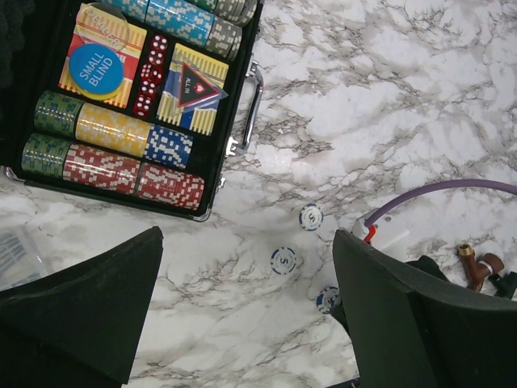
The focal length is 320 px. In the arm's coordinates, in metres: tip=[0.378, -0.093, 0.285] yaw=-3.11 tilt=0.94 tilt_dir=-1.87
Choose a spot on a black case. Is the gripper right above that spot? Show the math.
Black case: pixel (47, 28)
Where the gripper would land: (171, 214)
Gap right in the picture ~ -0.118 m
Gap up in the picture ~ 0.183 m
Picture right, in the arm's axes = (cos(yaw), sin(yaw)) = (cos(-3.11), sin(-3.11)) = (-1.000, -0.032)
Picture up, in the arm's axes = (-sin(yaw), cos(yaw)) = (0.032, -1.000)
Move = gap right * picture right + gap up * picture up = -0.118 * (-1.000, -0.032) + 0.183 * (0.032, -1.000) = (0.124, -0.179) m
Goal = tip + move = (0.378, -0.093) + (0.124, -0.179) = (0.502, -0.272) m
Length of the move = sqrt(0.124**2 + (-0.179)**2) = 0.218 m
Lined up (within 0.02 m)? 0.218 >= 0.02, so no
